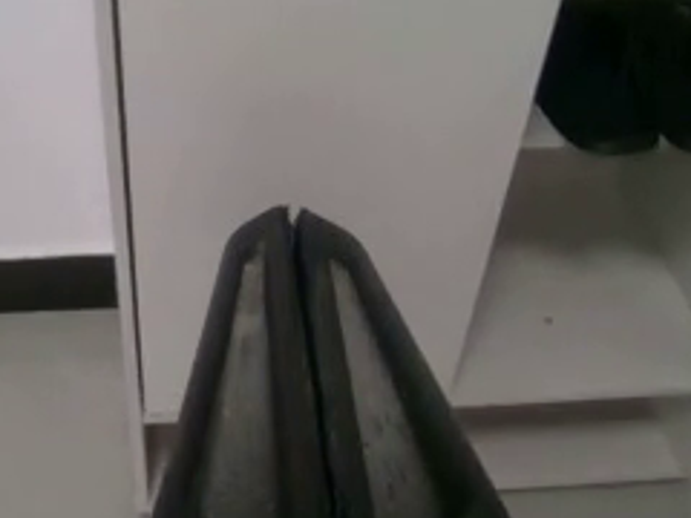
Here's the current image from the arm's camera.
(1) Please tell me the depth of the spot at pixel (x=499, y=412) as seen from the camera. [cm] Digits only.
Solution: 91.3
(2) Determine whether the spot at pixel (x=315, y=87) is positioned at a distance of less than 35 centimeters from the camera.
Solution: no
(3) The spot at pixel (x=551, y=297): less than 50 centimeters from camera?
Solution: no
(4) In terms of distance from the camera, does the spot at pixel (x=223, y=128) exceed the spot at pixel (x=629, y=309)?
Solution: no
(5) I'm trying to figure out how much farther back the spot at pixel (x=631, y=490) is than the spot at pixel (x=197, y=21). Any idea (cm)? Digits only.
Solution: 42.7
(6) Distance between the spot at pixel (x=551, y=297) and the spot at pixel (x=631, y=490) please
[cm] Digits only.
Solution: 20.2
